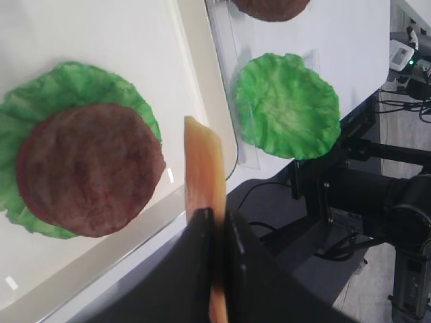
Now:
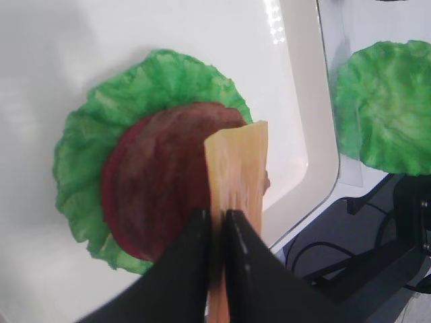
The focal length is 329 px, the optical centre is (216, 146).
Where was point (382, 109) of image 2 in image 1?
[273, 107]
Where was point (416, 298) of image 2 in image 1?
[357, 274]
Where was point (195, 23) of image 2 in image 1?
[103, 37]
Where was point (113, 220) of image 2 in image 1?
[26, 193]
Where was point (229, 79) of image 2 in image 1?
[131, 84]
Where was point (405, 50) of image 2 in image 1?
[284, 61]
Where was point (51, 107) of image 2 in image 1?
out of view
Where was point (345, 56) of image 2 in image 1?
[244, 62]
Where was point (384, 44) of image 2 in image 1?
[270, 55]
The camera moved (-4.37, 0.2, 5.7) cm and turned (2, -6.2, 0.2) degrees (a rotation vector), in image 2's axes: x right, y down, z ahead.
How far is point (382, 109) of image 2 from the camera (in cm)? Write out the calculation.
In image 1: (273, 107)
Lens distortion: small
Corrected for the turn = (273, 107) rotated by (-2, 6.2, -0.2) degrees = (310, 118)
Disparity in x = 310 - 382 = -72 px
Pixels from centre = 310 - 216 = 94 px
Depth = (focal length · move right - pixels from centre · move ahead) / disparity = (329 · (-4.37) - 94 · 5.7) / (-72) = (-1437.73 - 535.8) / (-72) = -1973.53 / (-72) = 27.4 cm
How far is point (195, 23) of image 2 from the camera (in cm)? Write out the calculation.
In image 1: (103, 37)
Lens distortion: small
Corrected for the turn = (103, 37) rotated by (-2, 6.2, -0.2) degrees = (142, 53)
Disparity in x = 142 - 195 = -53 px
Pixels from centre = 142 - 216 = -74 px
Depth = (focal length · move right - pixels from centre · move ahead) / disparity = (329 · (-4.37) - (-74) · 5.7) / (-53) = (-1437.73 - (-421.8)) / (-53) = -1015.93 / (-53) = 19.2 cm
